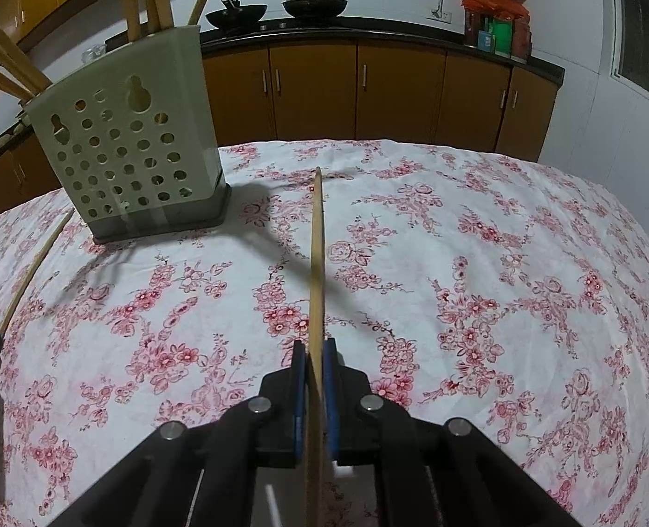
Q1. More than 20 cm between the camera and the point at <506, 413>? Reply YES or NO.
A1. NO

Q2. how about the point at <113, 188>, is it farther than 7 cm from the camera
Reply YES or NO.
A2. YES

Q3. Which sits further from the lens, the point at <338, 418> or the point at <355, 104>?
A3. For the point at <355, 104> versus the point at <338, 418>, the deeper object is the point at <355, 104>.

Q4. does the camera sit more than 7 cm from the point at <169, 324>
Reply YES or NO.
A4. YES

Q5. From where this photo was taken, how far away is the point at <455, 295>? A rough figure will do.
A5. From the viewpoint of this photo, the point at <455, 295> is 16 cm away.

